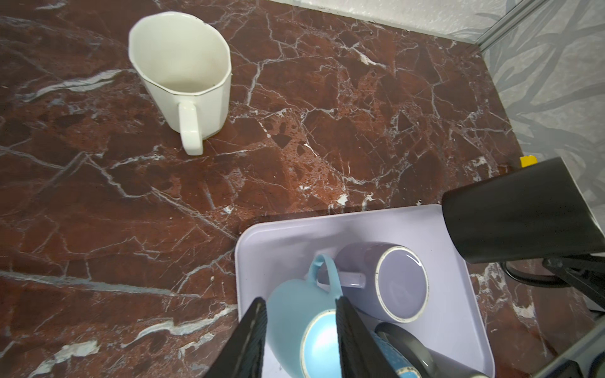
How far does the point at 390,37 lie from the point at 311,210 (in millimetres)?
439

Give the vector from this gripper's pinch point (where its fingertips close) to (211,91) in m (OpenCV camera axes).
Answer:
(-0.084, -0.135, 0.105)

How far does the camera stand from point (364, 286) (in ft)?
0.758

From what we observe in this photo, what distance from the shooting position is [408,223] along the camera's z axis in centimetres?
36.5

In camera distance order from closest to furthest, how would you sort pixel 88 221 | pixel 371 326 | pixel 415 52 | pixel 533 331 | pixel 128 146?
pixel 88 221, pixel 128 146, pixel 371 326, pixel 533 331, pixel 415 52

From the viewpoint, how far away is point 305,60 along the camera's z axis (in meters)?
0.387

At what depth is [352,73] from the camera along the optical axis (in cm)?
41.8

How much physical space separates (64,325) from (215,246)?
0.146 metres

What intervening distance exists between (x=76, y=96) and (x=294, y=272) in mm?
336

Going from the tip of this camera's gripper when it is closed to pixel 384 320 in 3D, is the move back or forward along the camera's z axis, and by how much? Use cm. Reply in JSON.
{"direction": "forward", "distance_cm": 13.6}

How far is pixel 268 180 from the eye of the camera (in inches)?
12.08

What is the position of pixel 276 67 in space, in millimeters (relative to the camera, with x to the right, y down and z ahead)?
(-42, -192, 362)

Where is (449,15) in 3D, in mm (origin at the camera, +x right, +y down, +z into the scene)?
(388, -423, 554)

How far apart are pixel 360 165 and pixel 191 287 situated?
0.298 meters

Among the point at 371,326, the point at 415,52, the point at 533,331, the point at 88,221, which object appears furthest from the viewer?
the point at 415,52

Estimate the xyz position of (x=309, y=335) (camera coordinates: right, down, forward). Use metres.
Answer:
(0.006, 0.111, 0.172)

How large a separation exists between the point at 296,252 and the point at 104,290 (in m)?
0.210

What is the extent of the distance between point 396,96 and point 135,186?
0.474 metres

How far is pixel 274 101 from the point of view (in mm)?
344

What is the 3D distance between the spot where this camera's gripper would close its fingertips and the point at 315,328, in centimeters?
9.9

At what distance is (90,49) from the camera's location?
0.274 metres

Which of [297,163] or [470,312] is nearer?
[297,163]

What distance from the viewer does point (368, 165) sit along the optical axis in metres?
0.373

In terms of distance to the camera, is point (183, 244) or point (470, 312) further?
point (470, 312)

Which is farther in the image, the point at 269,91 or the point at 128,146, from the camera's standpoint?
the point at 269,91

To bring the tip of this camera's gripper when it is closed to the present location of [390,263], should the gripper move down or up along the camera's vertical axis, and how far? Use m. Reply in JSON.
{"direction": "down", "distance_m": 0.027}

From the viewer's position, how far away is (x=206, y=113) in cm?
22.3
